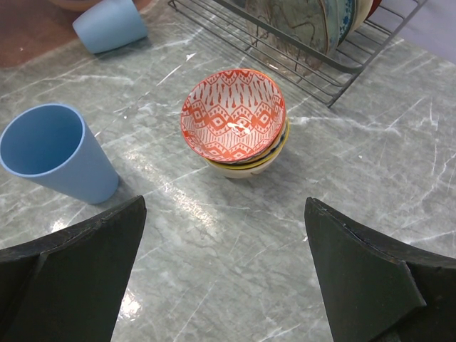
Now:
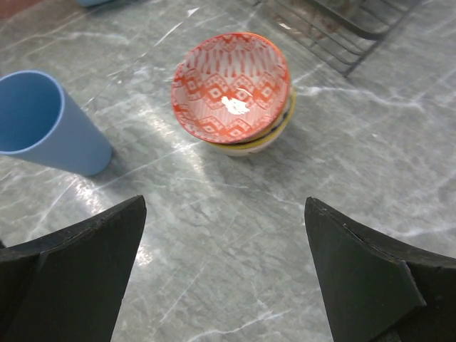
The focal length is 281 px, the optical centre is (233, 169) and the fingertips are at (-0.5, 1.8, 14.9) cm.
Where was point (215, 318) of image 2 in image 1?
[225, 338]
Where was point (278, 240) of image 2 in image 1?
[281, 256]
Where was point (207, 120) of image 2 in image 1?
[212, 145]
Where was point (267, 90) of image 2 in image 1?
[264, 117]
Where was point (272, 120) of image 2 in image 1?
[271, 141]
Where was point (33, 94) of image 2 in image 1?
[58, 124]
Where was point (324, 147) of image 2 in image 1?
[316, 169]
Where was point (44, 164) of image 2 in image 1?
[57, 190]
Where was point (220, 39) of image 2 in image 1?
[222, 75]
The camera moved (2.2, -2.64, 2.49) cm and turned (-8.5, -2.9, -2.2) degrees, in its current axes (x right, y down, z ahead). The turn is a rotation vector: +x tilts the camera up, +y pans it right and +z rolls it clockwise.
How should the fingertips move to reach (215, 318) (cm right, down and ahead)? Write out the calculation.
Match in image 1: (225, 338)
Lens distortion: small
Without the rotation = (225, 338) rotated by (8.5, 2.9, 2.2) degrees = (234, 285)
Disparity in y = 285 - 318 = -33 px
Pixels from centre = 285 - 169 = 116 px
Depth = (focal length · move down - pixels from centre · move ahead) / disparity = (281 · (-2.64) - 116 · 2.49) / (-33) = (-741.84 - 288.84) / (-33) = -1030.68 / (-33) = 31.2 cm
Right of the camera = (x - centre x) · depth / focal length = (215 - 233) · 31.2 / 281 = -2.0 cm
Down from the camera = (y - centre y) · depth / focal length = (318 - 169) · 31.2 / 281 = 16.5 cm
From the fingertips = (right, down, depth) - fingertips = (-2.0, 16.5, 31.2) - (-0.5, 1.8, 14.9) = (-1.5, 14.7, 16.3) cm
Between the fingers? no
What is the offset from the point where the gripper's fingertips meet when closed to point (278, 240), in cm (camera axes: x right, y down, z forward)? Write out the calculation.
Match in image 1: (281, 256)
Lens distortion: small
Without the rotation = (281, 256) rotated by (8.5, 2.9, 2.2) degrees = (291, 215)
Disparity in y = 215 - 240 = -25 px
Pixels from centre = 215 - 169 = 46 px
Depth = (focal length · move down - pixels from centre · move ahead) / disparity = (281 · (-2.64) - 46 · 2.49) / (-25) = (-741.84 - 114.54) / (-25) = -856.38 / (-25) = 34.3 cm
Right of the camera = (x - centre x) · depth / focal length = (278 - 233) · 34.3 / 281 = 5.5 cm
Down from the camera = (y - centre y) · depth / focal length = (240 - 169) · 34.3 / 281 = 8.7 cm
From the fingertips = (right, down, depth) - fingertips = (5.5, 8.7, 34.3) - (-0.5, 1.8, 14.9) = (6.0, 6.9, 19.4) cm
Between the fingers? no
